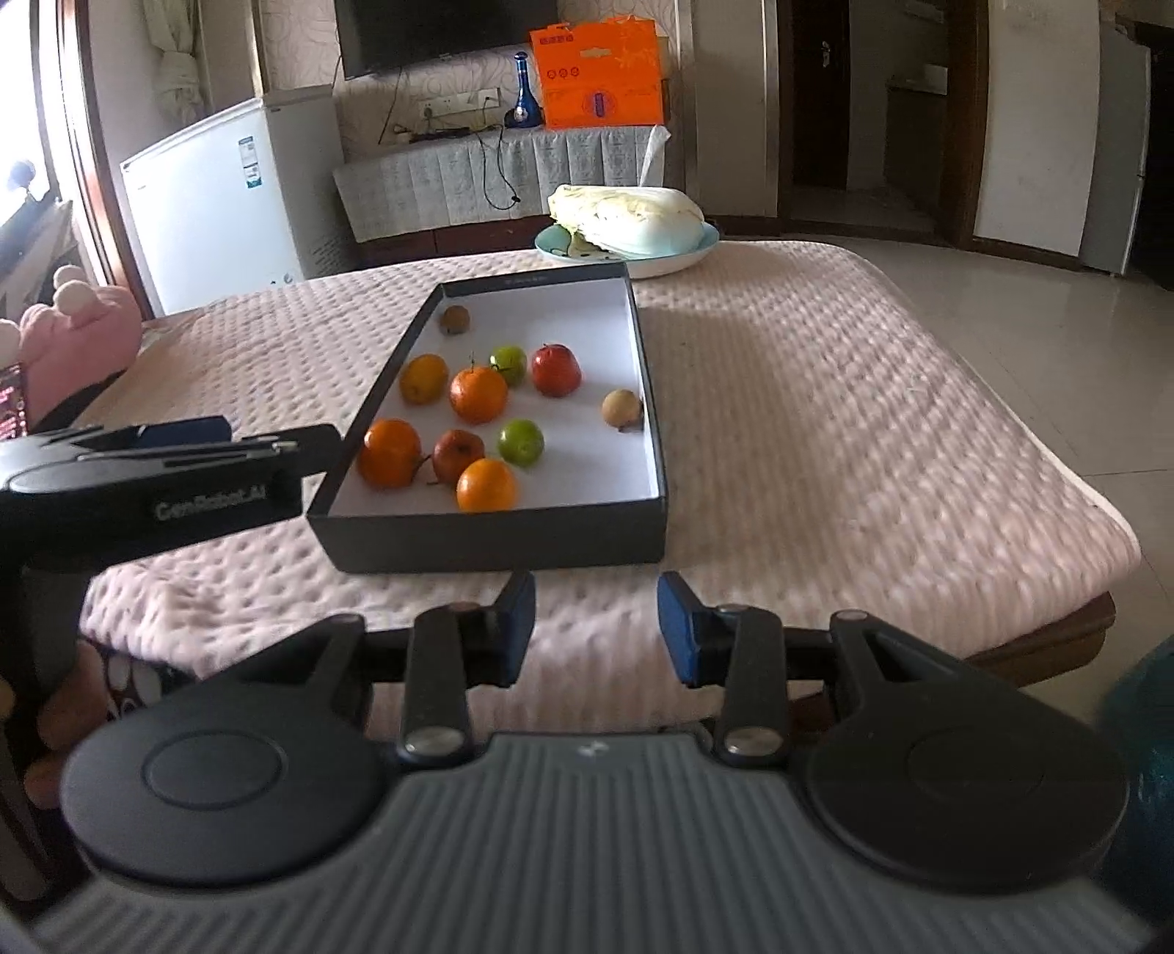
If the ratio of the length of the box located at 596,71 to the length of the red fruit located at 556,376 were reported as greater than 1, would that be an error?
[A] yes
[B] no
[B] no
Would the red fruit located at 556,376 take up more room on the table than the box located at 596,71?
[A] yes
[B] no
[B] no
